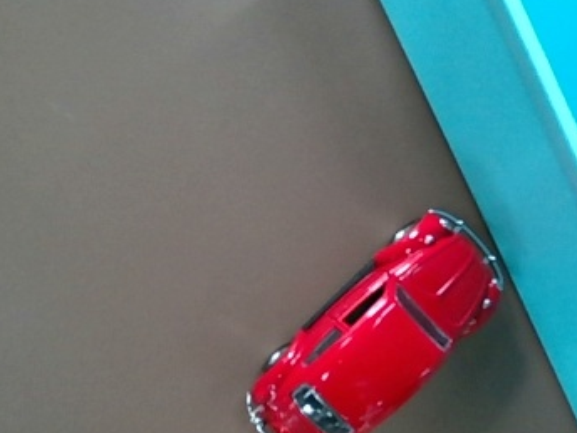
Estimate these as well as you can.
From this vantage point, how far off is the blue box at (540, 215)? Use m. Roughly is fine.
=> About 0.19 meters.
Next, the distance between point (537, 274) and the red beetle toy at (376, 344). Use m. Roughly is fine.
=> About 0.06 meters.
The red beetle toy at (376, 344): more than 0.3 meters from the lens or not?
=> No.
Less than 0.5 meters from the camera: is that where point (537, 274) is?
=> Yes.
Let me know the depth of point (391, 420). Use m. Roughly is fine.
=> About 0.24 meters.
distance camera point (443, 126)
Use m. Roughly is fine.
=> About 0.24 meters.
